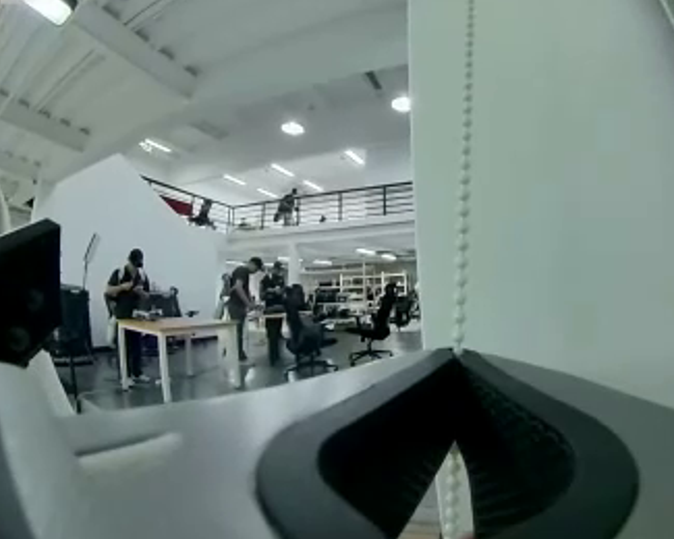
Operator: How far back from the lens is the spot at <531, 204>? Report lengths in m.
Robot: I'd estimate 0.152 meters.
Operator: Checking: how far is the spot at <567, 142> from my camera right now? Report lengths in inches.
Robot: The depth is 5.5 inches.
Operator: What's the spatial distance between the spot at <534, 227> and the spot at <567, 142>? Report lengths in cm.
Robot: 6.0 centimeters
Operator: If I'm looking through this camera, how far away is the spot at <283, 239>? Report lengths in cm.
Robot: Close to 545.0 centimeters.
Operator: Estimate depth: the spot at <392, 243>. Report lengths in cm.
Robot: It's 467.6 centimeters away.
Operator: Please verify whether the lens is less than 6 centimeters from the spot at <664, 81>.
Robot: no
